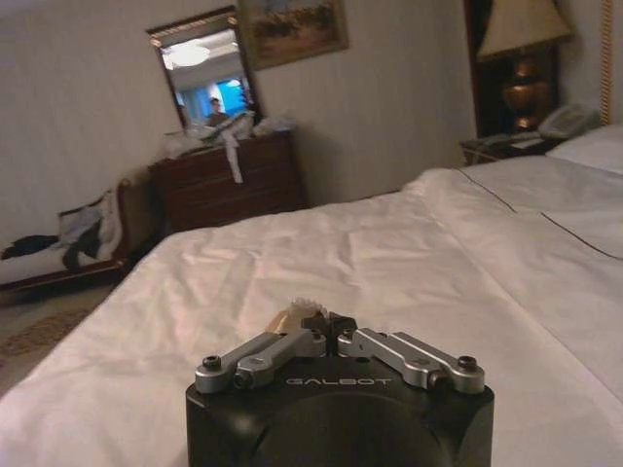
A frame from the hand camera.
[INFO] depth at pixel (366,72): 328 centimeters.
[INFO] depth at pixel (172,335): 86 centimeters.
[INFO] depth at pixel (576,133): 174 centimeters.
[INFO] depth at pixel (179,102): 330 centimeters.
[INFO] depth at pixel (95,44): 320 centimeters.
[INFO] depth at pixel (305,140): 347 centimeters.
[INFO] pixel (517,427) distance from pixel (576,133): 177 centimeters.
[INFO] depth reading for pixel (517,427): 45 centimeters.
